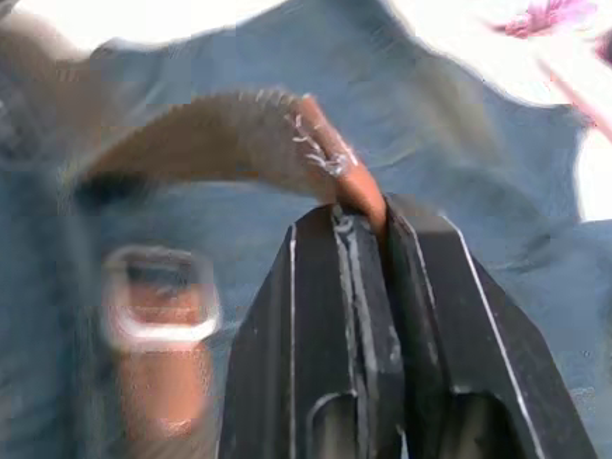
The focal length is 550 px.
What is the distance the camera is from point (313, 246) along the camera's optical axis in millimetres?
73

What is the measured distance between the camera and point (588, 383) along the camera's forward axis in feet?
0.840

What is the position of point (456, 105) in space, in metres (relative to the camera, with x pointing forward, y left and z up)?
(0.379, -0.107, 0.088)

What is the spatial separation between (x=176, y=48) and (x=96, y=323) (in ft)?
0.623

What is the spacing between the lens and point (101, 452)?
0.578ft

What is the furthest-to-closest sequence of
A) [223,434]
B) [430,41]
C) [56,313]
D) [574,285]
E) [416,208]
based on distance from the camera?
1. [430,41]
2. [574,285]
3. [56,313]
4. [416,208]
5. [223,434]

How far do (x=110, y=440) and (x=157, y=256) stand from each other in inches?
2.70

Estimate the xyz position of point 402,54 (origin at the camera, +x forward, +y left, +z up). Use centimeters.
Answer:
(40.1, -7.2, 13.2)

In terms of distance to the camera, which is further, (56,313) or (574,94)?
(574,94)

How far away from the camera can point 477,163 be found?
33.8cm

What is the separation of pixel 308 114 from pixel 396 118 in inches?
10.78

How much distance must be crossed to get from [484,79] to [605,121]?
5.74 inches

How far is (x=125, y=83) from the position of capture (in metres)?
0.288

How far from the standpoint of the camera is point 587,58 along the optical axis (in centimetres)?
52.2

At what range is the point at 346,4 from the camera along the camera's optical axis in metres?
0.415

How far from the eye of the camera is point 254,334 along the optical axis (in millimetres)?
64

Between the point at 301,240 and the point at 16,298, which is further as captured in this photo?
the point at 16,298

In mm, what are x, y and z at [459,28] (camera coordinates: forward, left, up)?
(503, -146, 192)

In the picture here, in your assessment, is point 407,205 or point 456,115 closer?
point 407,205

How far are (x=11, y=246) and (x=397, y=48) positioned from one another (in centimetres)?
30.0

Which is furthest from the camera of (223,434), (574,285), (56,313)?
(574,285)

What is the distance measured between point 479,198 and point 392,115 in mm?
80

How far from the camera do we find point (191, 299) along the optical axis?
21.1 centimetres
